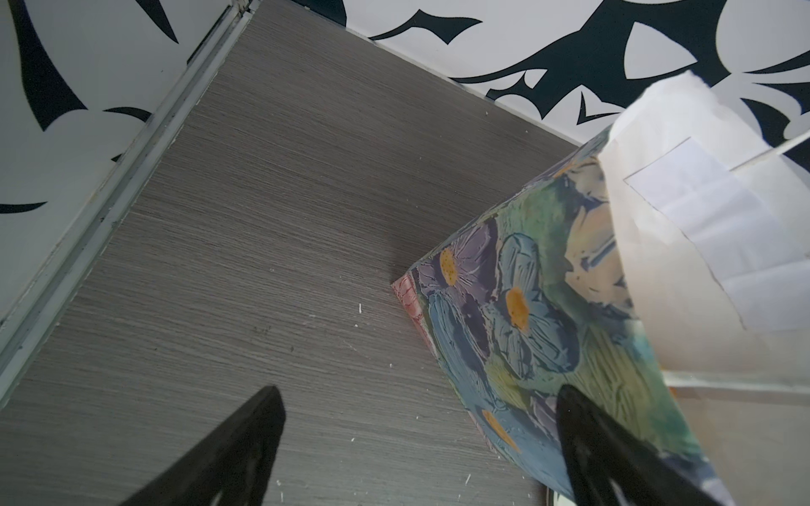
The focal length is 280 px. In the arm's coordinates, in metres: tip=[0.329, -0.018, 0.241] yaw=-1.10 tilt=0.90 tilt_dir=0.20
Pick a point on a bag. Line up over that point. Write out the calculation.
Bag: pixel (525, 328)
Where the gripper would land: (340, 380)
Gap right in the image ≈ 0.061 m
Gap up in the image ≈ 0.026 m
Image right, in the arm's axes = (cos(yaw), sin(yaw)) = (cos(-1.10), sin(-1.10)) = (0.454, -0.891)
Image up, in the arm's axes = (-sin(yaw), cos(yaw)) = (0.891, 0.454)
Move = gap right · image right + gap up · image up = 0.061 · (0.454, -0.891) + 0.026 · (0.891, 0.454) = (0.051, -0.043) m
Target = tip + move = (0.329, -0.018) + (0.051, -0.043) = (0.380, -0.061) m
Length of the move = √(0.051² + (-0.043)²) = 0.067 m
Lined up already (within 0.02 m)? 0.067 ≥ 0.02, so no
